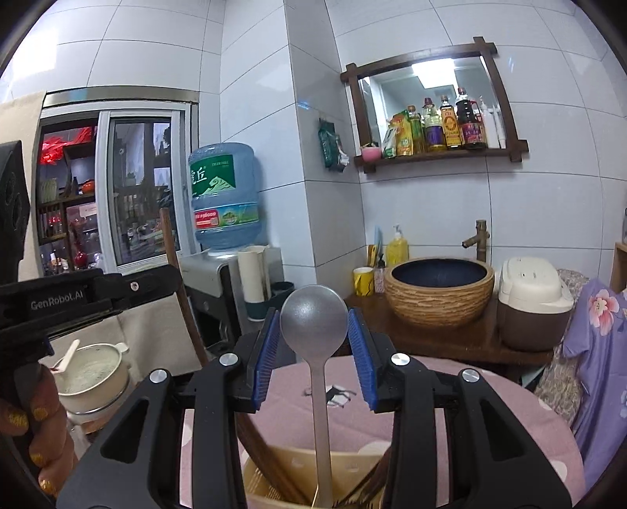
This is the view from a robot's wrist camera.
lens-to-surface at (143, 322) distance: 76 cm.
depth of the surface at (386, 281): 73 cm.
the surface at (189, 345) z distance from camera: 92 cm.
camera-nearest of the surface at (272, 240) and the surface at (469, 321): The surface at (469, 321).
